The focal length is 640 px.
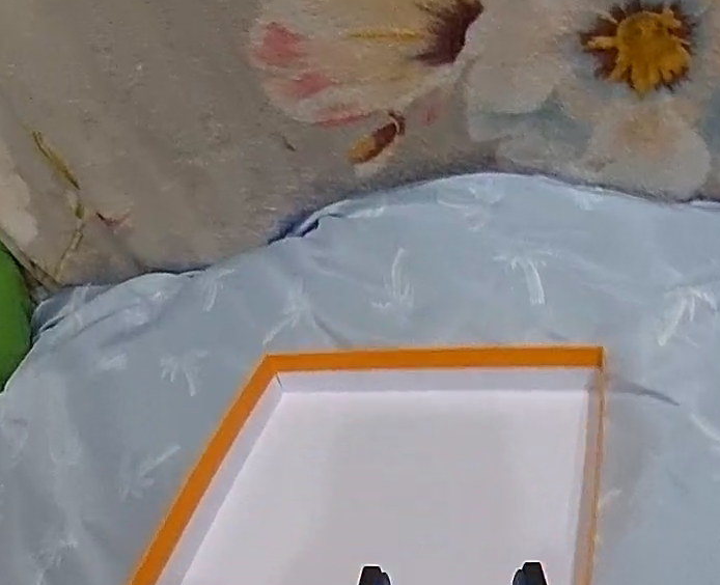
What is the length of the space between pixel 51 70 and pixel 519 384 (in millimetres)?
437

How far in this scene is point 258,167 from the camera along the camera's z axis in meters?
0.507

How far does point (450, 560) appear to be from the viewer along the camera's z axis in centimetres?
26.9

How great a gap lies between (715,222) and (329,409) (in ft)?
0.910

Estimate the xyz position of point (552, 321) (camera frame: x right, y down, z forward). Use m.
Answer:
(0.110, 0.015, 0.357)

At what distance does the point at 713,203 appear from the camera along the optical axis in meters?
0.401

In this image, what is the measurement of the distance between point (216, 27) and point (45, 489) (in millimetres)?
336

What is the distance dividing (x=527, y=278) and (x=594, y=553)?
179mm

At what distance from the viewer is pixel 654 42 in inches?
13.61

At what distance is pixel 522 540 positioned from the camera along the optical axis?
26.7 cm

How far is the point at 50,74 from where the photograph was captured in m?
0.470

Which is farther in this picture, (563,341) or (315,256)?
(315,256)

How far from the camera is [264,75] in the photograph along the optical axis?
446 mm

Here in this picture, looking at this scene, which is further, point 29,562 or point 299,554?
point 29,562

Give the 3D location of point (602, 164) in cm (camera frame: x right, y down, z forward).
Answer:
(16.3, -9.4, 41.8)

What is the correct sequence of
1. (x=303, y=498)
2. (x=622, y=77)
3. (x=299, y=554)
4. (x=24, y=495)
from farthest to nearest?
(x=24, y=495), (x=622, y=77), (x=303, y=498), (x=299, y=554)

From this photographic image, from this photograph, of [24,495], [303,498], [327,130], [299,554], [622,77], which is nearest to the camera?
[299,554]

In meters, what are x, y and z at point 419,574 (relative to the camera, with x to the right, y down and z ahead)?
(0.025, 0.125, 0.267)

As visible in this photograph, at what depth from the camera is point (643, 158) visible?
40.5 cm

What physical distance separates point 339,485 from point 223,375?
0.140 m

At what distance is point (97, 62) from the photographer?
459 millimetres

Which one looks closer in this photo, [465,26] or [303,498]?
[303,498]

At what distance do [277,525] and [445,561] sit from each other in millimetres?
95
